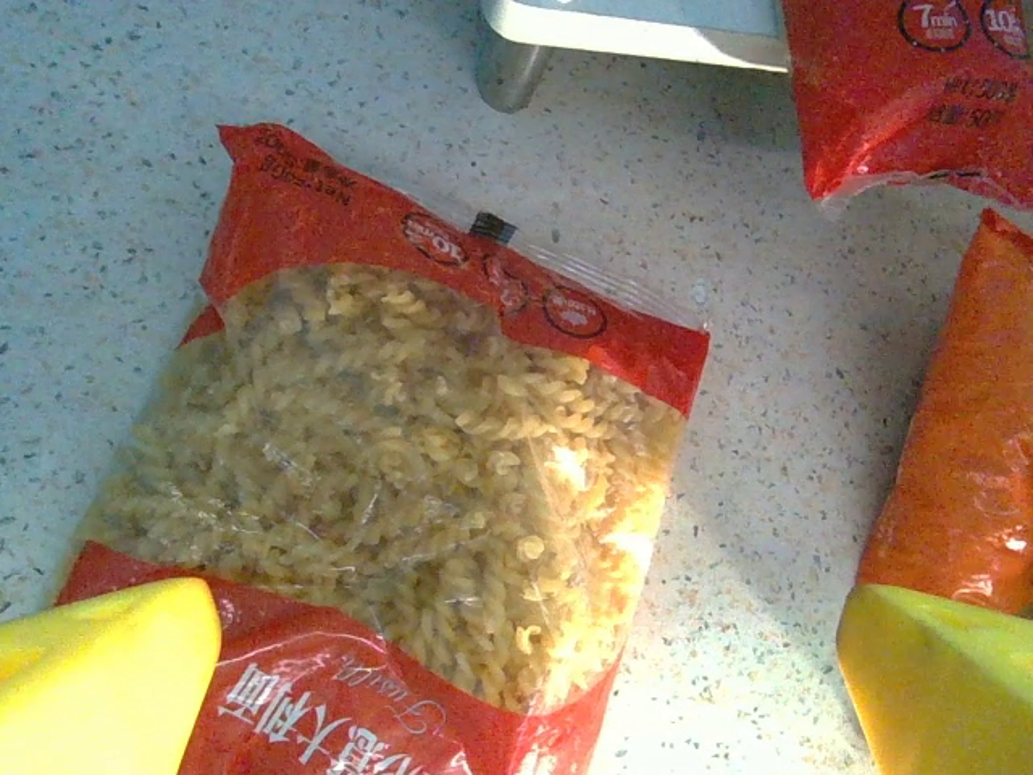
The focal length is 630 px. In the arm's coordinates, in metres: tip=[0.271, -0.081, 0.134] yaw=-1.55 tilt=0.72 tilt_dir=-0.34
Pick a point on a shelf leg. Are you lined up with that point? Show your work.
Shelf leg: pixel (514, 73)
Going straight down, the gripper lands at: (438, 569)
Offset right in the picture ~ 0.026 m
Offset up in the picture ~ 0.172 m
Picture right, in the arm's axes = (cos(yaw), sin(yaw)) = (cos(-1.55), sin(-1.55)) = (0.021, -1.000)
Picture up, in the arm's axes = (-sin(yaw), cos(yaw)) = (1.000, 0.021)
Move = offset right * picture right + offset up * picture up = 0.026 * (0.021, -1.000) + 0.172 * (1.000, 0.021) = (0.173, -0.022) m
Target = tip + move = (0.271, -0.081) + (0.173, -0.022) = (0.444, -0.103) m
Distance to move = sqrt(0.173**2 + (-0.022)**2) = 0.174 m
Lined up (within 0.02 m)? 0.174 >= 0.02, so no
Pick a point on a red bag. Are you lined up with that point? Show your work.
Red bag: pixel (404, 470)
Going straight down, the gripper lands at: (438, 569)
Offset right in the picture ~ -0.010 m
Offset up in the picture ~ 0.026 m
Picture right, in the arm's axes = (cos(yaw), sin(yaw)) = (cos(-1.55), sin(-1.55)) = (0.021, -1.000)
Picture up, in the arm's axes = (-sin(yaw), cos(yaw)) = (1.000, 0.021)
Move = offset right * picture right + offset up * picture up = -0.010 * (0.021, -1.000) + 0.026 * (1.000, 0.021) = (0.026, 0.011) m
Target = tip + move = (0.271, -0.081) + (0.026, 0.011) = (0.297, -0.070) m
Distance to move = sqrt(0.026**2 + 0.011**2) = 0.028 m
Lined up (within 0.02 m)? 0.028 >= 0.02, so no
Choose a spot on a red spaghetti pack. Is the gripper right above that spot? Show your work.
Red spaghetti pack: pixel (914, 91)
Going straight down, the gripper lands at: (438, 569)
Offset right in the picture ~ 0.122 m
Offset up in the picture ~ 0.131 m
Picture right, in the arm's axes = (cos(yaw), sin(yaw)) = (cos(-1.55), sin(-1.55)) = (0.021, -1.000)
Picture up, in the arm's axes = (-sin(yaw), cos(yaw)) = (1.000, 0.021)
Move = offset right * picture right + offset up * picture up = 0.122 * (0.021, -1.000) + 0.131 * (1.000, 0.021) = (0.134, -0.119) m
Target = tip + move = (0.271, -0.081) + (0.134, -0.119) = (0.405, -0.200) m
Distance to move = sqrt(0.134**2 + (-0.119)**2) = 0.179 m
Lined up (within 0.02 m)? 0.179 >= 0.02, so no
